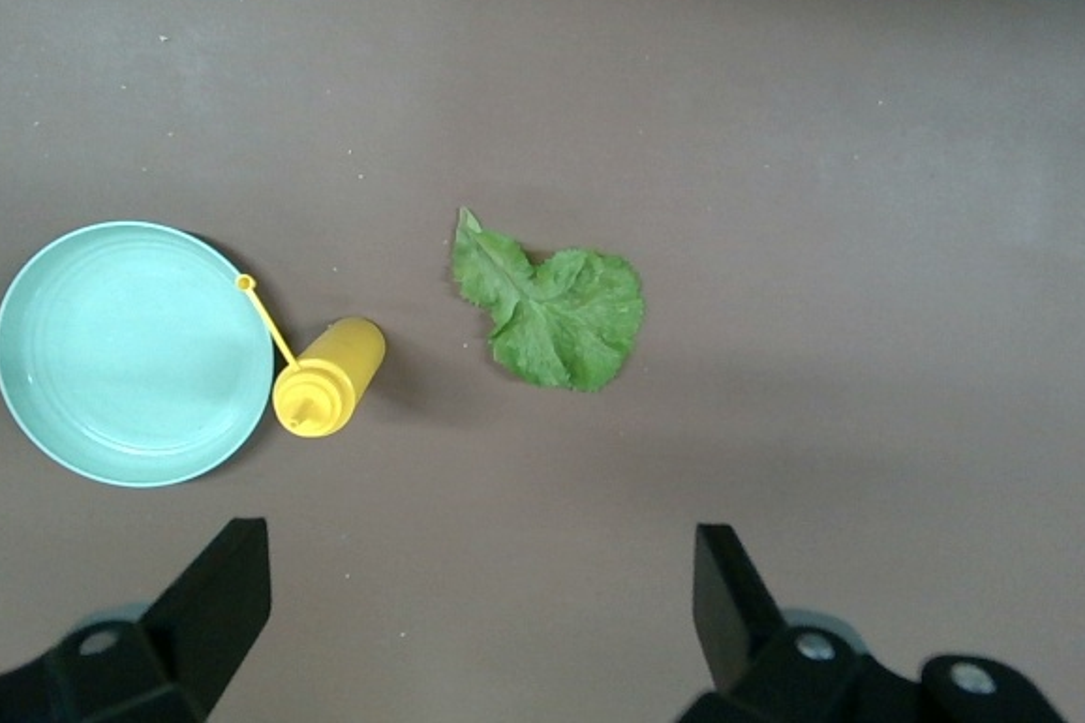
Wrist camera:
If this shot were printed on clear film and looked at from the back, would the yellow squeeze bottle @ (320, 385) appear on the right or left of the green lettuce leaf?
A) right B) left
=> A)
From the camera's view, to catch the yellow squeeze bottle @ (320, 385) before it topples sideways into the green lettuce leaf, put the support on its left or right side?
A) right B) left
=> A)
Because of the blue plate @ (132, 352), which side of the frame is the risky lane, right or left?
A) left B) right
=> A)
